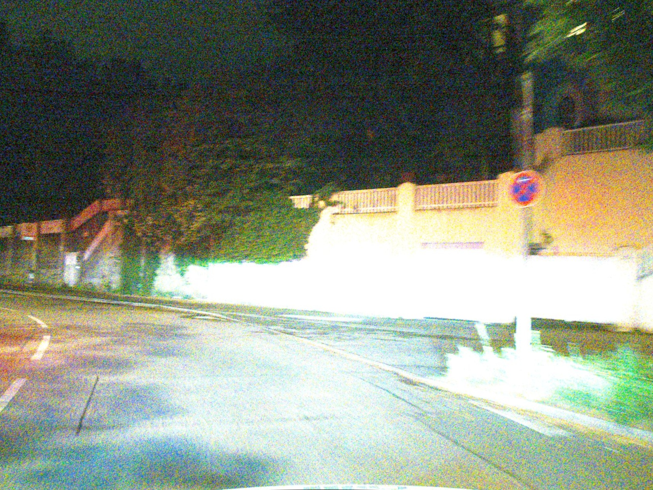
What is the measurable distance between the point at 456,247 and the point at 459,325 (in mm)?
2318

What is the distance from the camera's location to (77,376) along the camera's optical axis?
326 inches

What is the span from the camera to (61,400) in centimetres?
679

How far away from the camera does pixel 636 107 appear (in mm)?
7233

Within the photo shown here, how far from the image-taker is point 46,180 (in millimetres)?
35142

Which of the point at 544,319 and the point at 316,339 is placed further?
the point at 544,319

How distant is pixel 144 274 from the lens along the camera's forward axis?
2847 centimetres

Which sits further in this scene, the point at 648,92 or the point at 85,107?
the point at 85,107

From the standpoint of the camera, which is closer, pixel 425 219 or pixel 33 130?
pixel 425 219

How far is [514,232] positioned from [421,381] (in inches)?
376

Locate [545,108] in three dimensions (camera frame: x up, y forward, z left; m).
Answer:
(4.98, 25.28, -8.39)

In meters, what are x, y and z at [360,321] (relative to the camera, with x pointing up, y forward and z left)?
(-2.08, 18.73, -0.96)

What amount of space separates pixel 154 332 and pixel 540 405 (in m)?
9.11

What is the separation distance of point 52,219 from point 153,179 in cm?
1974

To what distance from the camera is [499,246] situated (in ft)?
57.1

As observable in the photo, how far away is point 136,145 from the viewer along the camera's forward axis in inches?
1087

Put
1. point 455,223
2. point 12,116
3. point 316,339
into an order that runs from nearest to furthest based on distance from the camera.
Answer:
point 316,339, point 455,223, point 12,116

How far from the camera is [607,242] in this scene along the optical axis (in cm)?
1758

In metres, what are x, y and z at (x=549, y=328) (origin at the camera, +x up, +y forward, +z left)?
(-1.97, 16.34, -5.50)

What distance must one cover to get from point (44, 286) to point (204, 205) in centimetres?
1691

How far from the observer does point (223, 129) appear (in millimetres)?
23824

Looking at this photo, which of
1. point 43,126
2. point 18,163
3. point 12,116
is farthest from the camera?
point 12,116

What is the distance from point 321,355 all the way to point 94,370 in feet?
12.5
